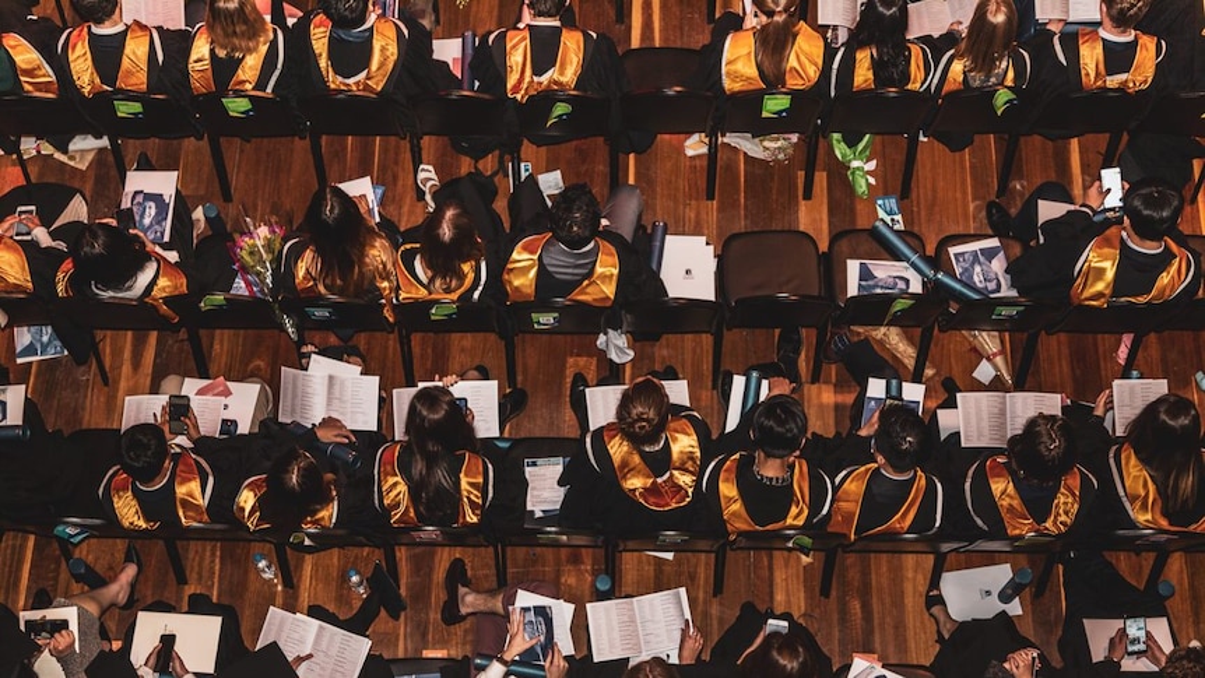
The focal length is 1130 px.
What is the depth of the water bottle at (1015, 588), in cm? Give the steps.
Edges: (1029, 568), (1000, 604)
True size ≈ 21.9 cm
Apparent size = √((1029 − 1000)² + (604 − 568)²) = 46 px
Distance = focal length × true size ÷ apparent size = 1130 × 21.9 ÷ 46 = 538.0 cm
